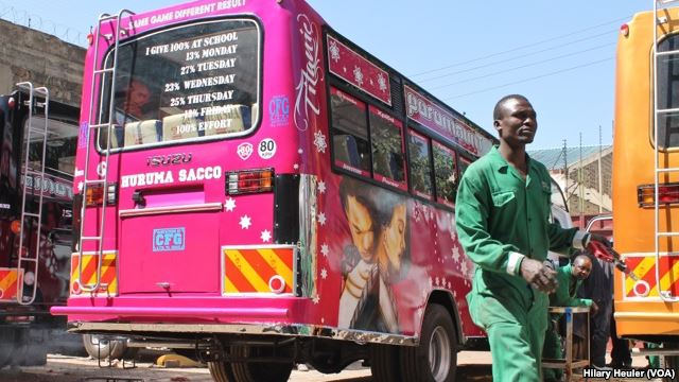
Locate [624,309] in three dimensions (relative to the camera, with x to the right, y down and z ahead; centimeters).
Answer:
(209, 87, 577)

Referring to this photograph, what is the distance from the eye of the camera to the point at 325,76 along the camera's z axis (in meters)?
6.34

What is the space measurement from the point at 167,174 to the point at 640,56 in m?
3.83

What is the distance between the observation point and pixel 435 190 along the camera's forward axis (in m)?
8.34

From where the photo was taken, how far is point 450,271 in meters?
8.44

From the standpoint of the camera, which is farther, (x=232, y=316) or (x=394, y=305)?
(x=394, y=305)

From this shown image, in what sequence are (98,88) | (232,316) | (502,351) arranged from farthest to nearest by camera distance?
(98,88) → (232,316) → (502,351)

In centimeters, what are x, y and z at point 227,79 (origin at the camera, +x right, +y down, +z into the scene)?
(-90, -90, 629)

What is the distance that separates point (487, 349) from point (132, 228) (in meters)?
5.35

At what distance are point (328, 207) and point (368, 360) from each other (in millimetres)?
2145

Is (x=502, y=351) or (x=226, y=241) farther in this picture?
(x=226, y=241)

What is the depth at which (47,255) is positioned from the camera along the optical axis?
10164 mm

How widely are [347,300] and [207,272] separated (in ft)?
3.69

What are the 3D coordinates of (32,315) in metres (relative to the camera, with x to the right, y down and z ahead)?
(-3.62, 1.47, 9.25)

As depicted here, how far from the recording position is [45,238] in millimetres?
10133

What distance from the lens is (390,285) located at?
698 centimetres

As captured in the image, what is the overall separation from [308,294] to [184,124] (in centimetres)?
180

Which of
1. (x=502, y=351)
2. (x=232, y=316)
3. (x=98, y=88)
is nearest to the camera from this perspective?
(x=502, y=351)

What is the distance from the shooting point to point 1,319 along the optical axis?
8.78m

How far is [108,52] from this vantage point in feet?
22.9

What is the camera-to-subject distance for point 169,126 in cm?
649

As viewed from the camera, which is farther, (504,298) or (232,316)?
(232,316)

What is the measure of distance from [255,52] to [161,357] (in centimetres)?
668
